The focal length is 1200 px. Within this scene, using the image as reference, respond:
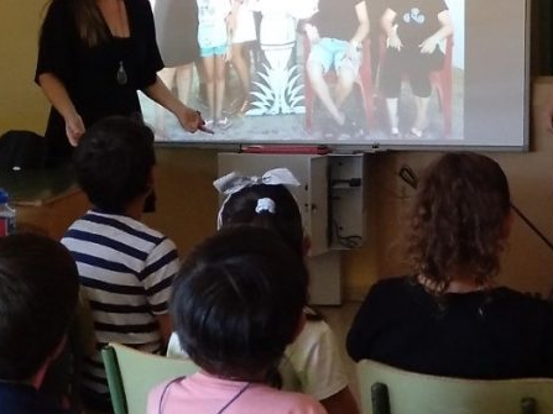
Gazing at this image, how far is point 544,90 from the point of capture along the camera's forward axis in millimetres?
4522

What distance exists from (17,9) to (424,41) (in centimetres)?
168

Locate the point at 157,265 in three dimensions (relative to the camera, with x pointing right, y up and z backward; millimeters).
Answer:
(-234, -114, -2418)

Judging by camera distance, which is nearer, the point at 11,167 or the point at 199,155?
the point at 11,167

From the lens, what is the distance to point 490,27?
4.43 meters

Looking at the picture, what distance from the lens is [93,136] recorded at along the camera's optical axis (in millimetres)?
2539

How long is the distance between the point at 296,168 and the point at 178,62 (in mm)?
661

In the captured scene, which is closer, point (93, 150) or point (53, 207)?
point (93, 150)

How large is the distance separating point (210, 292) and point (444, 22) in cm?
307

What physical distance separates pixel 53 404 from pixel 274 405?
13.0 inches

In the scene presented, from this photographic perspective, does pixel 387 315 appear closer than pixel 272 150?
Yes

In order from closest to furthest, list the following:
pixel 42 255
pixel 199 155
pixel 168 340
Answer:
pixel 42 255
pixel 168 340
pixel 199 155

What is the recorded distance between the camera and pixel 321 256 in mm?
4667

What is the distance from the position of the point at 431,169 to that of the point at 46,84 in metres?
1.99

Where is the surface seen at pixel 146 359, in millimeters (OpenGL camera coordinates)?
(-209, -245, -1981)

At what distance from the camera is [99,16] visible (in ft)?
13.1

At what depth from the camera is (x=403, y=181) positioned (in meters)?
4.70

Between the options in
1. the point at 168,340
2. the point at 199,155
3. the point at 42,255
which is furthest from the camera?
the point at 199,155

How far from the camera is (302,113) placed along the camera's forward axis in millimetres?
4620

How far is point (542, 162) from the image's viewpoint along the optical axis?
180 inches

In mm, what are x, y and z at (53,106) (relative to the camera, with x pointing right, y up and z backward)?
(-735, 334, -4024)

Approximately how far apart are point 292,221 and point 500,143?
232cm

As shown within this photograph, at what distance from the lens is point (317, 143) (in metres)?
4.61
